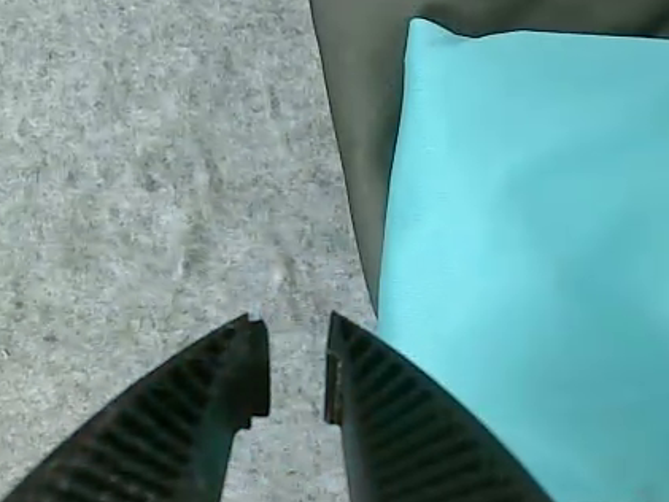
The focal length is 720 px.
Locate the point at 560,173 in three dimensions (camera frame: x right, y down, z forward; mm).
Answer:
(65, -22, 209)

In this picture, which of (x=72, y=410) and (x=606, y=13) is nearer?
(x=606, y=13)

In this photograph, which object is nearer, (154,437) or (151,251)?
(154,437)

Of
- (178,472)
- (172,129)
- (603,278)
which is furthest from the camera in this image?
(172,129)

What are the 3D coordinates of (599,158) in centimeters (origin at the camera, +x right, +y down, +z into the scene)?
(7.6, -2.7, 20.9)

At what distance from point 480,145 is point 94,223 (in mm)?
141

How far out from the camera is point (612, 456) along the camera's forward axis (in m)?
0.228

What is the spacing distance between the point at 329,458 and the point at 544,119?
147 millimetres

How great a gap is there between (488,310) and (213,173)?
107mm

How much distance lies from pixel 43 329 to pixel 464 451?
21.1 centimetres

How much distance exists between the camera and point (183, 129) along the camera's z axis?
9.97 inches

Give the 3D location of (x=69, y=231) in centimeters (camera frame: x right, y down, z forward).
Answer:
(-9.7, -0.7, 26.1)

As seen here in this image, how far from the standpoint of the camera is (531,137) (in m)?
0.208

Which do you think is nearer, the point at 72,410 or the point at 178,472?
the point at 178,472

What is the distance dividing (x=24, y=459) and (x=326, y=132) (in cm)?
17.2

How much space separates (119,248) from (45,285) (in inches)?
1.26

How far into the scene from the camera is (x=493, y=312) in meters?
0.216

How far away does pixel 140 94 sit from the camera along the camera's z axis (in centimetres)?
25.2

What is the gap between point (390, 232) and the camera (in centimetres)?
22.4

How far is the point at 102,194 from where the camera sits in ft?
0.848

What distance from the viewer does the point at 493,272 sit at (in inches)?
8.42

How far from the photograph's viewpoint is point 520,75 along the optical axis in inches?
8.12

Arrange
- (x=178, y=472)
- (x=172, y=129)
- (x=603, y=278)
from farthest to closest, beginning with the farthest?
(x=172, y=129), (x=603, y=278), (x=178, y=472)
